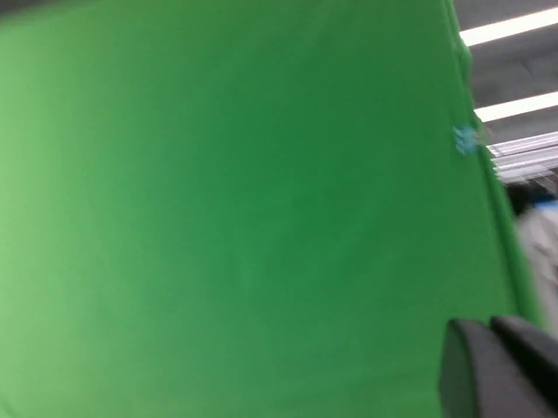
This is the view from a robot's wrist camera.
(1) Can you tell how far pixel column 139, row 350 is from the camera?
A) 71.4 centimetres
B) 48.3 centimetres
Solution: A) 71.4 centimetres
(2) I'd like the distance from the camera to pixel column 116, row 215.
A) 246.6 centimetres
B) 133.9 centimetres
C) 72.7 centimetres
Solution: C) 72.7 centimetres
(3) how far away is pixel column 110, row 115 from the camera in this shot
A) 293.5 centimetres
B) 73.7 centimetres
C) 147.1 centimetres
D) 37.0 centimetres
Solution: B) 73.7 centimetres
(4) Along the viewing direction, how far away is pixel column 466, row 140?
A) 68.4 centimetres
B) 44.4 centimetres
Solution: A) 68.4 centimetres
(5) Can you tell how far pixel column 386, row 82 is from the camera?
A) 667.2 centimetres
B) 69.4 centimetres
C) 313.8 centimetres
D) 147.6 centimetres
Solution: B) 69.4 centimetres
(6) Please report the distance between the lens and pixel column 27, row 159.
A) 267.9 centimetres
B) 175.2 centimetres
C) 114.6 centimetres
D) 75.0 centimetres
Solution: D) 75.0 centimetres
